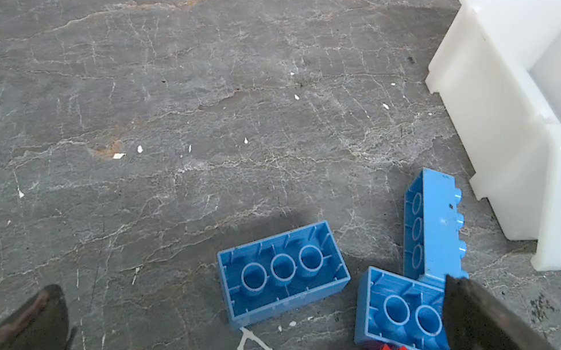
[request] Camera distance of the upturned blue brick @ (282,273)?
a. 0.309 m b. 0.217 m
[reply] b.
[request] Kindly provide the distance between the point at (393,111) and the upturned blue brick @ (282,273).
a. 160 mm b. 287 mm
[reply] a.
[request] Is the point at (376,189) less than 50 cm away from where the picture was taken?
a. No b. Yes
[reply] b.
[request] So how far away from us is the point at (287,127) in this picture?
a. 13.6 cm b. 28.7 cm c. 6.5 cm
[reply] b.
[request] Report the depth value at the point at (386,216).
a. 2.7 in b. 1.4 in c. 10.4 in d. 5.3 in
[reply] c.
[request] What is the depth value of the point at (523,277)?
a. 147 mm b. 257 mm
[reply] b.
